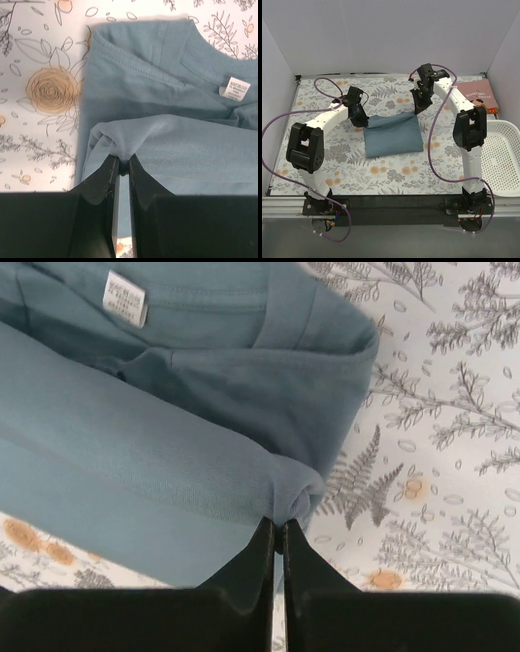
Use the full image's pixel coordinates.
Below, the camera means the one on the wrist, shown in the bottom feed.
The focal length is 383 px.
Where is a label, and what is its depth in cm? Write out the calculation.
Pixel: (124, 296)
Endpoints: (103, 288), (147, 311)
Apparent size = √((147 - 103)² + (311 - 288)²) = 50 px
True size ≈ 2.6 cm
Depth = focal length × true size / apparent size = 383 × 2.6 / 50 = 19.9 cm
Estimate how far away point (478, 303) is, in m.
0.17
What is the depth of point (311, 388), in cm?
20.2
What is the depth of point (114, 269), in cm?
20.0
